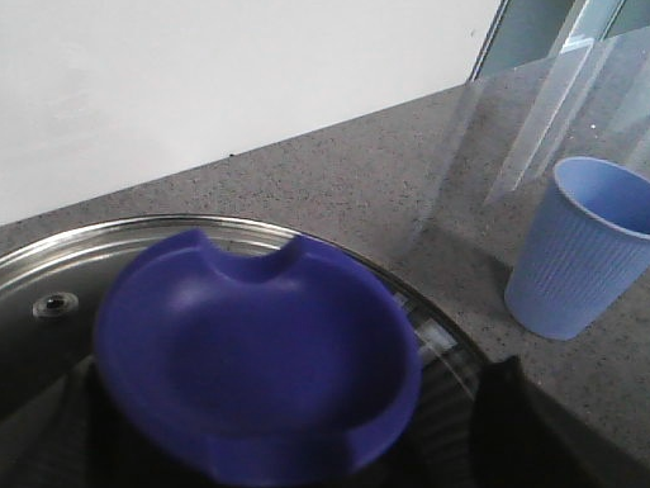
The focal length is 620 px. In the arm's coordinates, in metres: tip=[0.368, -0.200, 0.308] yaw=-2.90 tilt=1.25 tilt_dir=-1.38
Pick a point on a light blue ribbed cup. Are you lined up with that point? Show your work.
Light blue ribbed cup: at (603, 222)
Spot straight below the gripper: (300, 403)
Gap right in the picture: about 0.188 m
Gap up in the picture: about 0.202 m
Picture right, in the arm's axes = (cos(yaw), sin(yaw)) = (cos(-2.90), sin(-2.90)) = (-0.971, -0.239)
Picture up, in the arm's axes = (-sin(yaw), cos(yaw)) = (0.239, -0.971)
Move = gap right * picture right + gap up * picture up = 0.188 * (-0.971, -0.239) + 0.202 * (0.239, -0.971) = (-0.134, -0.241) m
Goal = tip + move = (0.368, -0.200) + (-0.134, -0.241) = (0.234, -0.441) m
Distance to move = sqrt((-0.134)^2 + (-0.241)^2) = 0.276 m
Lined up (within 0.02 m)? 0.276 >= 0.02, so no
